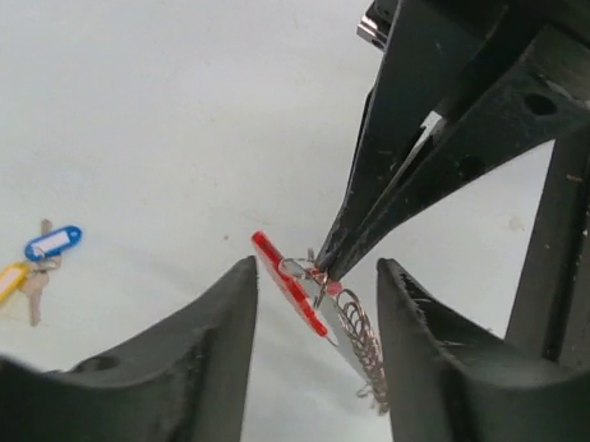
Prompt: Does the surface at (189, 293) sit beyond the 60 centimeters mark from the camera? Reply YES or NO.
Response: NO.

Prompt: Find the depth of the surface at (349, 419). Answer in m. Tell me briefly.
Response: Measured from the camera, the surface at (349, 419) is 0.372 meters away.

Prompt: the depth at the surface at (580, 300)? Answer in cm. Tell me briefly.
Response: The estimated depth of the surface at (580, 300) from the camera is 39.7 centimeters.

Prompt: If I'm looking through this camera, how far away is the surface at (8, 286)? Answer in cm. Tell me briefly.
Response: The camera sees the surface at (8, 286) at a depth of 43.5 centimeters.

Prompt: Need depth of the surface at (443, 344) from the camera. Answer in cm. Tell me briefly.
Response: The surface at (443, 344) sits 8.5 centimeters from the camera.

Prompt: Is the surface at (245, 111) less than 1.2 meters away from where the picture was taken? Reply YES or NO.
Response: YES.

